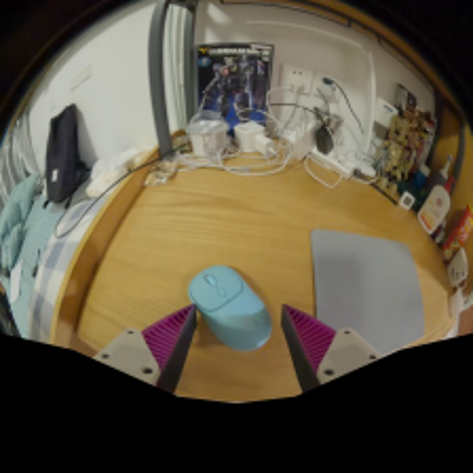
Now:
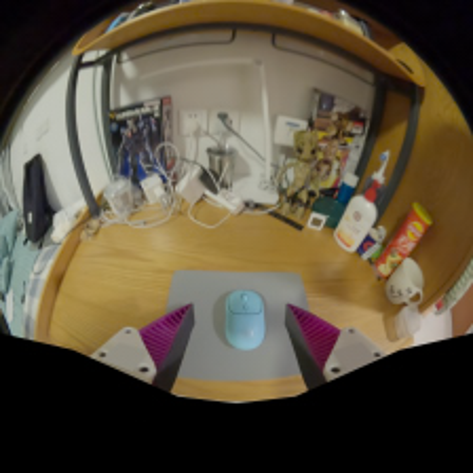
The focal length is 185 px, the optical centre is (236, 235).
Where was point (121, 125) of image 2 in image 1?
[215, 61]
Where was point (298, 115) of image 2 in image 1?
[390, 101]
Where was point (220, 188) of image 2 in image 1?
[330, 149]
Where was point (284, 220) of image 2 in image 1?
[382, 193]
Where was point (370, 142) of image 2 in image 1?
[435, 142]
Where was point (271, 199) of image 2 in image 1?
[369, 171]
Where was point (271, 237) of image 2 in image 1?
[381, 207]
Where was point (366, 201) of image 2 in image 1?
[445, 191]
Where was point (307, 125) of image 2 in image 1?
[398, 113]
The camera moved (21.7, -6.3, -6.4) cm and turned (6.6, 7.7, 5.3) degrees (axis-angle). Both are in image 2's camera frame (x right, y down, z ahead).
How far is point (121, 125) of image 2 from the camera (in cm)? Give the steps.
Same point in image 1: (215, 61)
Lens distortion: too large to triangulate
Estimated depth ≈ 40.2 cm
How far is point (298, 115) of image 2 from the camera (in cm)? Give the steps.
Same point in image 1: (390, 101)
Lens distortion: too large to triangulate
Estimated depth ≈ 46.4 cm
